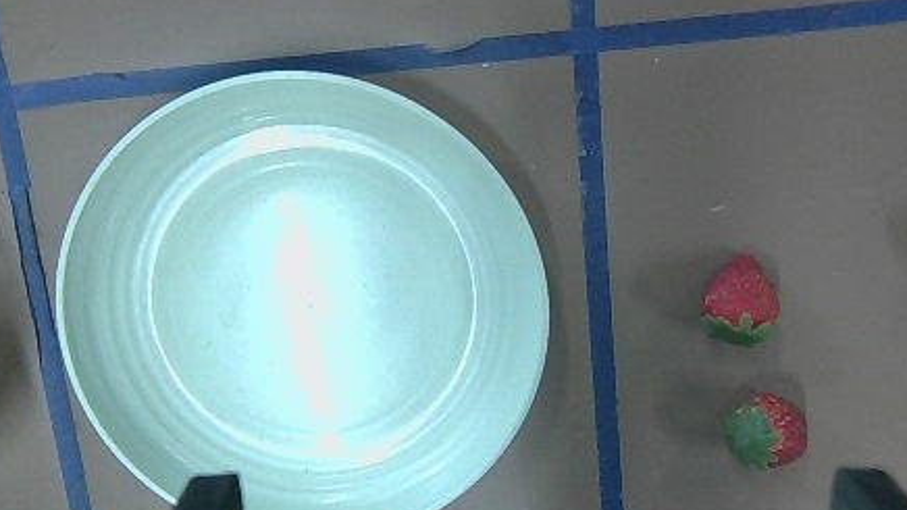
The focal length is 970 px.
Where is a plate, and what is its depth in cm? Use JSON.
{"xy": [304, 279], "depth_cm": 40.7}
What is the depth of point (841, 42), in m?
0.388
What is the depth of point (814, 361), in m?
0.420
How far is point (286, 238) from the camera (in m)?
0.403
